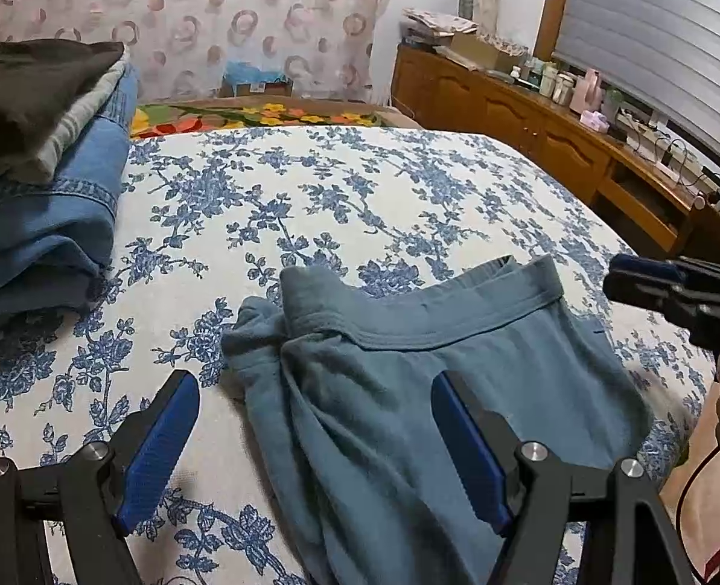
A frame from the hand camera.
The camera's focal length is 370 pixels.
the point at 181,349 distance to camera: 7 inches
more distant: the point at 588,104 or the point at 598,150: the point at 588,104
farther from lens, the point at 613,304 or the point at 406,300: the point at 613,304
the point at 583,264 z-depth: 13 inches
